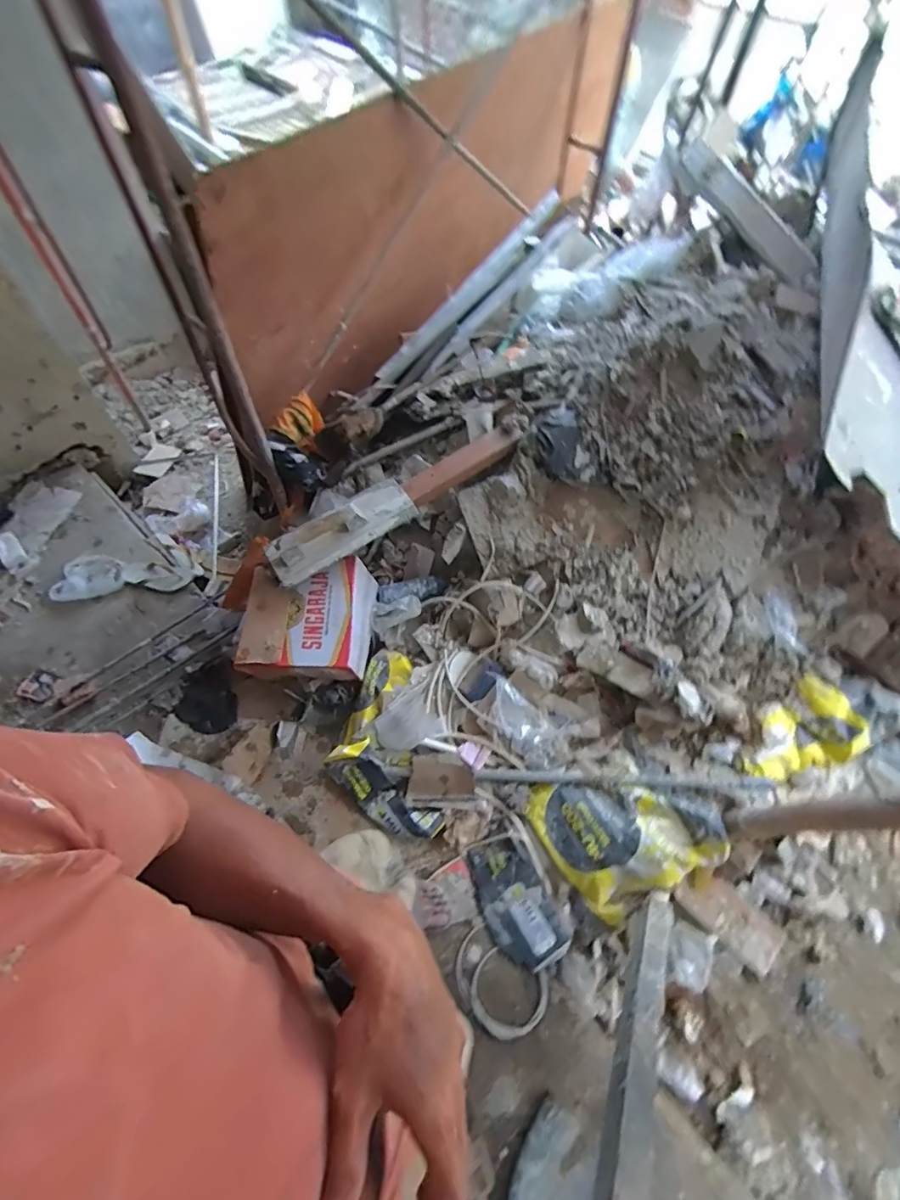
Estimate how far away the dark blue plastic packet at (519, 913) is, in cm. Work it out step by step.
Endpoints: (478, 845), (554, 965)
Physical size ≈ 35.4 cm
Apparent size = √((554 − 478)² + (965 − 845)²) = 142 px
Focal length ≈ 490 px
Distance = focal length × physical size ÷ apparent size = 490 × 35.4 ÷ 142 = 122.2 cm
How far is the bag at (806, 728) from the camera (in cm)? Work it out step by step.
Endpoints: (750, 777), (844, 693)
Physical size ≈ 35.3 cm
Apparent size = √((844 − 750)² + (777 − 693)²) = 126 px
Distance = focal length × physical size ÷ apparent size = 490 × 35.3 ÷ 126 = 137.3 cm
